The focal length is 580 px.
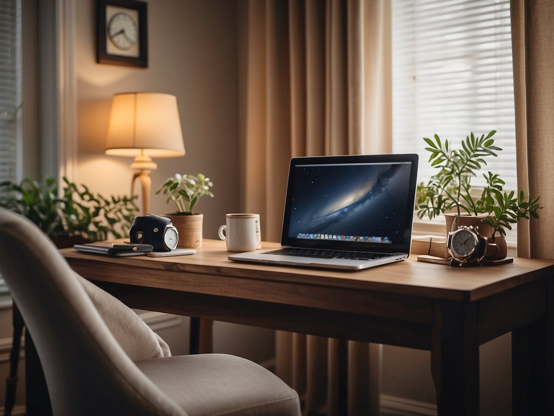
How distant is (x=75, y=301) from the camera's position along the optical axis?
1004 mm

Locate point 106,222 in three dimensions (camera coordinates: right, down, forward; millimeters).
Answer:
(-730, 62, 2473)

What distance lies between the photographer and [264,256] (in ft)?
5.22

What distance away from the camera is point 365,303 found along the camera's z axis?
131cm

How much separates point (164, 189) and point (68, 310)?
43.0 inches

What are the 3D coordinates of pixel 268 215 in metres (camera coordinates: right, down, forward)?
(-0.04, 0.03, 2.61)

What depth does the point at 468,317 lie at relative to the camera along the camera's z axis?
3.93ft

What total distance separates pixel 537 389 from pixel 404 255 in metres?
0.51

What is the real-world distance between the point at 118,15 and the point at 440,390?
2.01 m

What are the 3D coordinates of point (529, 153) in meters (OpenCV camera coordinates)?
(0.79, -0.17, 1.83)

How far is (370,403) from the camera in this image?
2.33 metres

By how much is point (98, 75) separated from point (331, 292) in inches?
62.3

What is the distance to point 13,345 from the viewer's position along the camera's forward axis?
2.02 metres

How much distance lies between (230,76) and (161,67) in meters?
0.43

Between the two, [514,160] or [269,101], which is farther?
[269,101]

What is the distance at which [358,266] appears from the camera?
1388 millimetres

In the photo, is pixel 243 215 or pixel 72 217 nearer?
pixel 243 215

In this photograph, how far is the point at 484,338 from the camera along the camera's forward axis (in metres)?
1.27

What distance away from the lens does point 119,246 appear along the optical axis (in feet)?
5.62

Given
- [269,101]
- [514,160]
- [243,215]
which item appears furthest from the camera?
[269,101]

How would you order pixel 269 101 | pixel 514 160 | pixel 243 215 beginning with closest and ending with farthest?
pixel 243 215 → pixel 514 160 → pixel 269 101

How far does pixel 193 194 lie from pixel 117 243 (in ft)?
1.02
